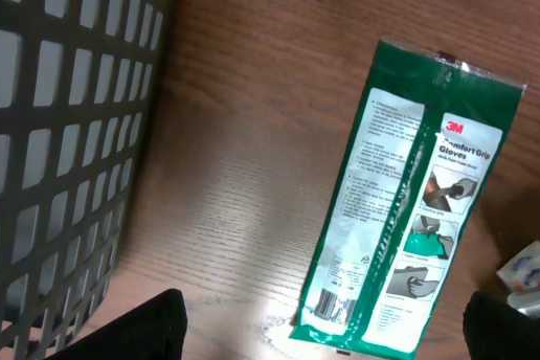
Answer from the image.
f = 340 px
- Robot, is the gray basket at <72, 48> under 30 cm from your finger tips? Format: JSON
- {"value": true}
